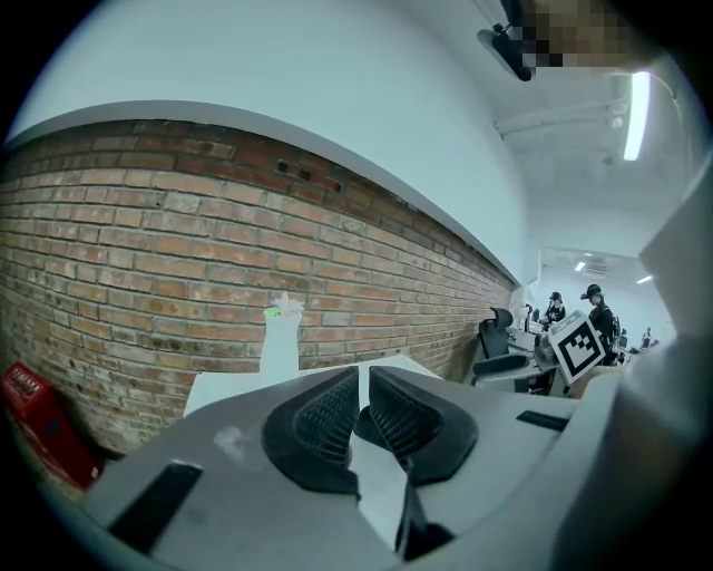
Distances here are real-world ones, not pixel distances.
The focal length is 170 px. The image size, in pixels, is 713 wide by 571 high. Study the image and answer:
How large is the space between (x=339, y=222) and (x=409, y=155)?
35.4cm

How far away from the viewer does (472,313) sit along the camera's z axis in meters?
1.309

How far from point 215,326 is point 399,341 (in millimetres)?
778

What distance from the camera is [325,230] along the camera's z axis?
54.3 cm

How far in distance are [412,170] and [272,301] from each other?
0.655m

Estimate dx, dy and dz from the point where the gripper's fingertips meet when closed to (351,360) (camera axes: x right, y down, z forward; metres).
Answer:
(-0.046, 0.272, 0.576)

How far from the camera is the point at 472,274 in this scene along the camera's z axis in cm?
118.6

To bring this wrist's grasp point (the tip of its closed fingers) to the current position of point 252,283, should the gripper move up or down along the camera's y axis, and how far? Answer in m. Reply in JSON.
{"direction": "up", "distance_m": 0.057}

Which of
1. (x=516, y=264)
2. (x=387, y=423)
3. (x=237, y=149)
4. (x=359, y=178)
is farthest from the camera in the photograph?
(x=516, y=264)

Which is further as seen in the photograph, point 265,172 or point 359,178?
point 359,178

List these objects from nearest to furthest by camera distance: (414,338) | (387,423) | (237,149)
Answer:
(387,423)
(237,149)
(414,338)

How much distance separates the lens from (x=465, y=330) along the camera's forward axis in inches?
50.15

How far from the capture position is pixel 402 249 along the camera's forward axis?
0.738 metres

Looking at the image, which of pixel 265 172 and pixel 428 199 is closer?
pixel 265 172

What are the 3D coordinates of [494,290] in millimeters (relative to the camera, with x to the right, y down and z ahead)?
(1476, 61, 1581)

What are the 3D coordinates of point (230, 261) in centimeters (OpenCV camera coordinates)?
(-37.0, -6.7, 40.7)

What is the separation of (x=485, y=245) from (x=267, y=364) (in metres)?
1.268

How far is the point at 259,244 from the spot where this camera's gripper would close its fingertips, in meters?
0.483

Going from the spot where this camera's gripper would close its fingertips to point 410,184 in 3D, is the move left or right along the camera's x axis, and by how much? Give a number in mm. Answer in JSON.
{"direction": "right", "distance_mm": 167}

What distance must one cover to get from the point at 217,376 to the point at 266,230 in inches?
17.49

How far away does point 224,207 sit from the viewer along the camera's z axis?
0.372 m

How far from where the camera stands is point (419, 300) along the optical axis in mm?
857

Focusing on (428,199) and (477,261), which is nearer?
(428,199)

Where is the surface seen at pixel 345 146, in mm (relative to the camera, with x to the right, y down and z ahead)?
(-40, -379, 384)

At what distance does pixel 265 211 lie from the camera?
436mm

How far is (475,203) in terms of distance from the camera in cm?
80.6

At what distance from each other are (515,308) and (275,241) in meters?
3.183
